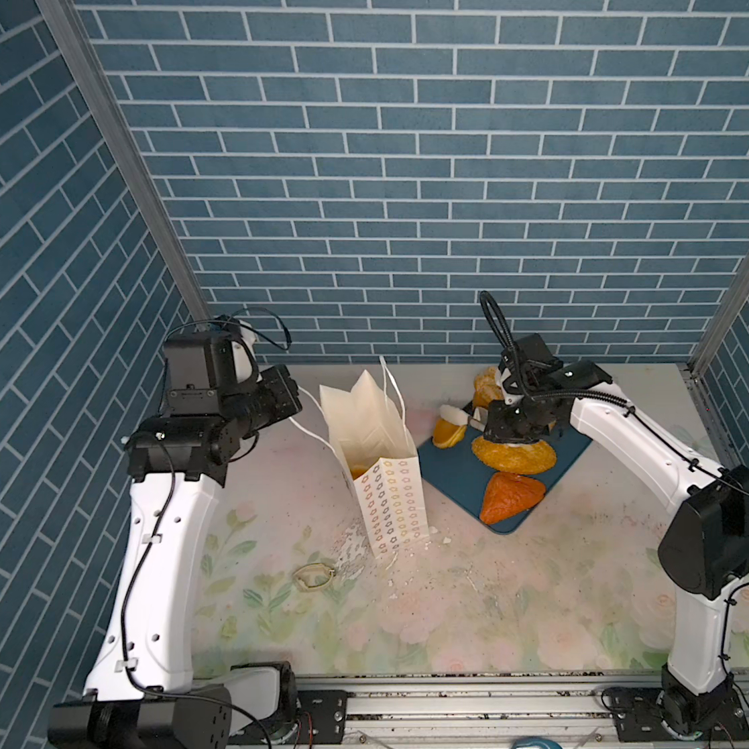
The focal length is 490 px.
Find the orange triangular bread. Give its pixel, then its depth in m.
(505, 495), 0.955 m
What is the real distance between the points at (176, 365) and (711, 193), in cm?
97.1
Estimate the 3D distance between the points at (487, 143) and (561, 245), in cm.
26.1
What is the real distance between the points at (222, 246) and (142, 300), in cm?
19.7
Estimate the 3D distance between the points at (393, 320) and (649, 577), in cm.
77.2
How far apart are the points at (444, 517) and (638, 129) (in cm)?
78.7
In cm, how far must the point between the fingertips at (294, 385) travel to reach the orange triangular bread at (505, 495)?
45.7
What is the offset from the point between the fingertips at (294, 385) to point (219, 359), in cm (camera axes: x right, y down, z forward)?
-1.6, -1.7, -20.4
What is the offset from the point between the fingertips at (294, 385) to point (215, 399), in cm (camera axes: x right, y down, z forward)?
-1.3, 2.6, -22.0
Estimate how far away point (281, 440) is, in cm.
109.7
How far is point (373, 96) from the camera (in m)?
0.815
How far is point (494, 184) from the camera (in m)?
0.931
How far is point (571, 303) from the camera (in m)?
1.139
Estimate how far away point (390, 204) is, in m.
0.964
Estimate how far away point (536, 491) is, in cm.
98.2
